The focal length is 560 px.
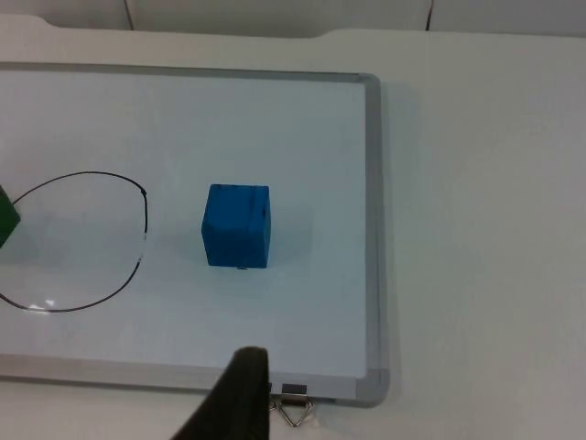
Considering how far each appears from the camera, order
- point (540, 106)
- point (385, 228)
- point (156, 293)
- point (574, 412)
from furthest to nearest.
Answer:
1. point (540, 106)
2. point (385, 228)
3. point (156, 293)
4. point (574, 412)

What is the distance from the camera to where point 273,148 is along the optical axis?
22.52 inches

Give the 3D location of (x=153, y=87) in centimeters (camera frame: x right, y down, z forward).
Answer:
(-15.8, -16.9, 64.1)

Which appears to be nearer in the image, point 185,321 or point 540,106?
point 185,321

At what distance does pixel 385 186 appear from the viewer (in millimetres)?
541

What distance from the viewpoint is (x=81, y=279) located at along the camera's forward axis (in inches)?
18.56

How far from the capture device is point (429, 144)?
0.58 m

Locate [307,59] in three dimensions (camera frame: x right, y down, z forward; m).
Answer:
(0.018, -0.216, 0.684)

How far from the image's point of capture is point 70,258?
48.6cm

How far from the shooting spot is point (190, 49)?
0.70 m

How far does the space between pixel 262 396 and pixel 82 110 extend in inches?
23.07

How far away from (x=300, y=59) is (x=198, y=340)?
0.40 m

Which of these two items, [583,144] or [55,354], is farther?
[583,144]

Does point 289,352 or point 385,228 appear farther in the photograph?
point 385,228

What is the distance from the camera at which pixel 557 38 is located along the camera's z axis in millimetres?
701

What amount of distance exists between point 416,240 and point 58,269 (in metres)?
0.31

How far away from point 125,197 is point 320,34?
373mm

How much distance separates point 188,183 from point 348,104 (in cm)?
20.1

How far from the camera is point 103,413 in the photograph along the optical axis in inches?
15.78

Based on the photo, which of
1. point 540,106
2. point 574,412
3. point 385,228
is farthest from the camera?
point 540,106

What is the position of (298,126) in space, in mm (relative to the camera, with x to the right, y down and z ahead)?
(6, -117, 593)

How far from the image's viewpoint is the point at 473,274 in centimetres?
47.3

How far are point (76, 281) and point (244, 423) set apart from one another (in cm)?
42.0
